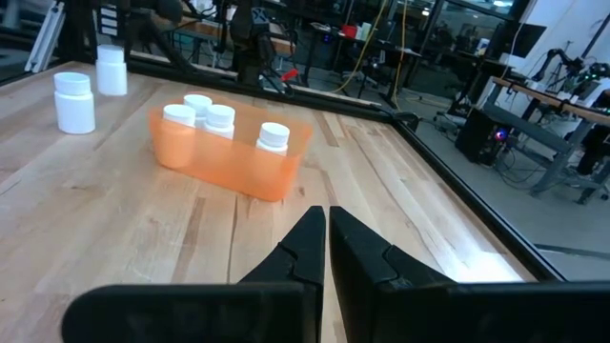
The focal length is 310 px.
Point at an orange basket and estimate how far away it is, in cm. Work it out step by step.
Position in the image: (223, 161)
Edge pixels: (149, 118), (297, 165)
Apparent span = sqrt((297 - 149)^2 + (165 - 118)^2) = 155 px
Real span: about 17.8 cm
Depth = focal length * real span / apparent span = 310 * 17.8 / 155 = 35.6 cm
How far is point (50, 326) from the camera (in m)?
0.198
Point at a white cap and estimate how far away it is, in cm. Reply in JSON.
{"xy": [72, 82], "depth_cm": 36.8}
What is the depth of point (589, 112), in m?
2.373
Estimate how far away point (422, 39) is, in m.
4.082
